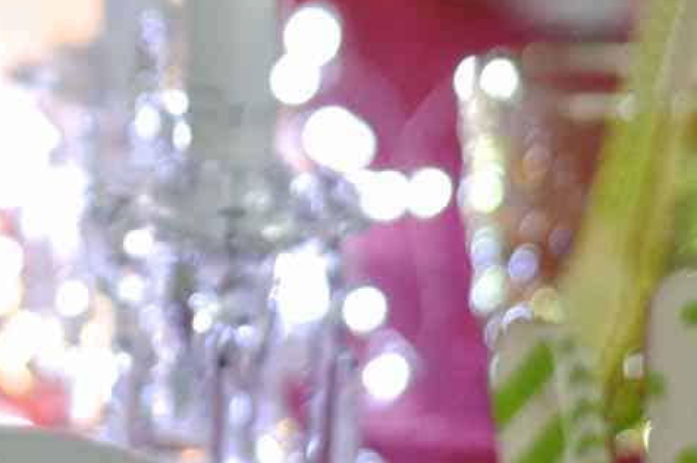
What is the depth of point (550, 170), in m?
1.630
